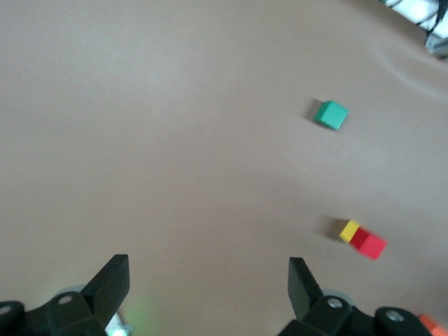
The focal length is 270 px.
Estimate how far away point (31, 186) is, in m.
0.66
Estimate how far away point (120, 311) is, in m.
0.73
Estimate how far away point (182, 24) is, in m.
0.60
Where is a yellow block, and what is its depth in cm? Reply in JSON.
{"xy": [348, 231], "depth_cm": 69.3}
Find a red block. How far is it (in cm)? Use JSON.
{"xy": [369, 244], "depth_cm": 61.2}
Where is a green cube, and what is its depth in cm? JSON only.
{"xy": [332, 115], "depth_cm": 60.4}
